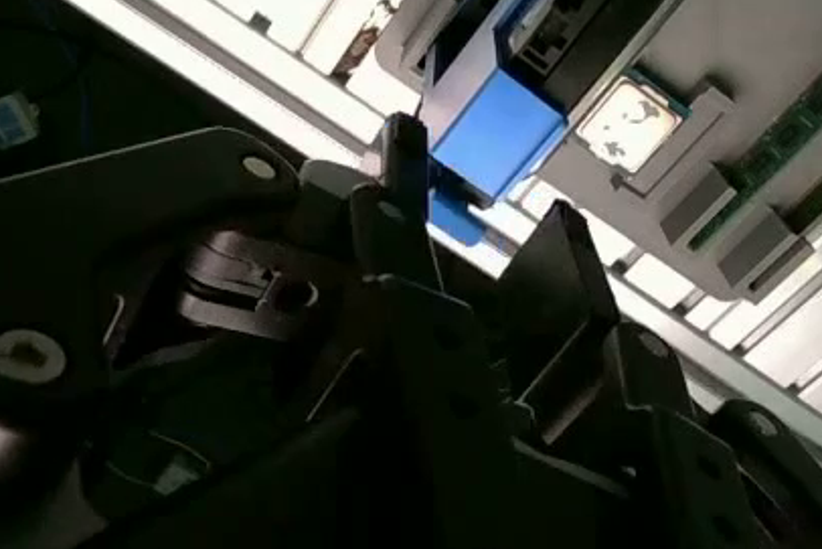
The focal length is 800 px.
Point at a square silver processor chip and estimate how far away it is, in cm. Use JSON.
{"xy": [632, 120], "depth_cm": 32.8}
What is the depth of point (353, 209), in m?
0.116
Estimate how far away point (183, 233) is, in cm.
9.7
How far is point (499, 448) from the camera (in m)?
0.081
